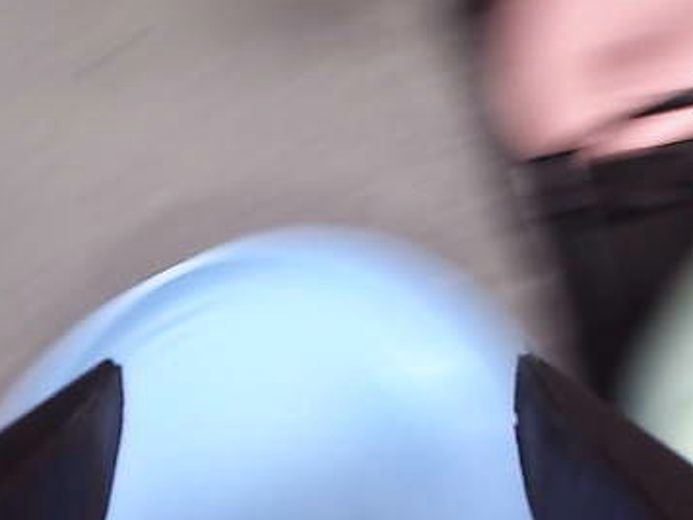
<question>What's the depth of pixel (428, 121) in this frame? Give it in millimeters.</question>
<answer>roughly 352 mm</answer>
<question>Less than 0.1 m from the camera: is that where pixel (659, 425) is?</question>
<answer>no</answer>
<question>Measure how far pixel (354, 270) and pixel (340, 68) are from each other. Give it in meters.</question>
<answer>roughly 0.08 m</answer>
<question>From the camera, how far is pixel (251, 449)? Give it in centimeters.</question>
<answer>roughly 29 cm</answer>
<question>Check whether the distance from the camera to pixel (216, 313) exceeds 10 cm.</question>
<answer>yes</answer>
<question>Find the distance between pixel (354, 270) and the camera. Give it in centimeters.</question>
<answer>roughly 32 cm</answer>
